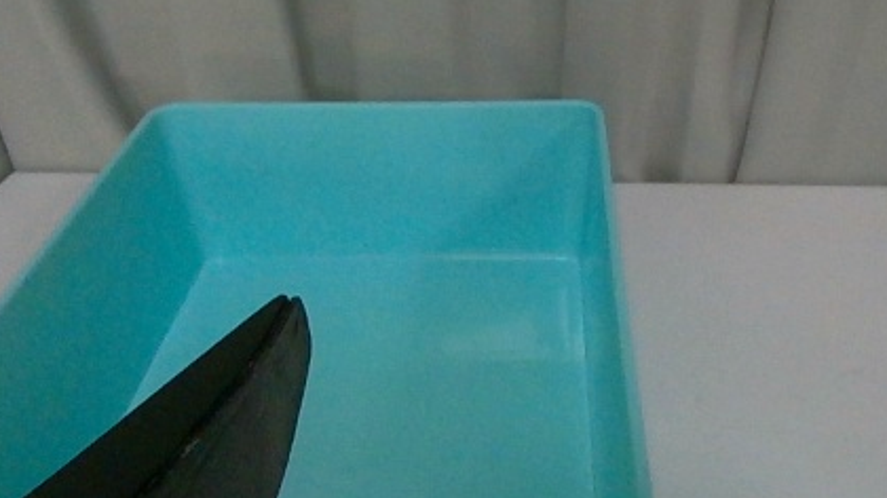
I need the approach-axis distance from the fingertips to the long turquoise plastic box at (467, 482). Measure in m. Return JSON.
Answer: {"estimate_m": 0.162}
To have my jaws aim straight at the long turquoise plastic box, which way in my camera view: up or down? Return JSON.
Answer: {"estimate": "down"}
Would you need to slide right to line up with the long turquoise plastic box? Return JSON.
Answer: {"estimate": false}
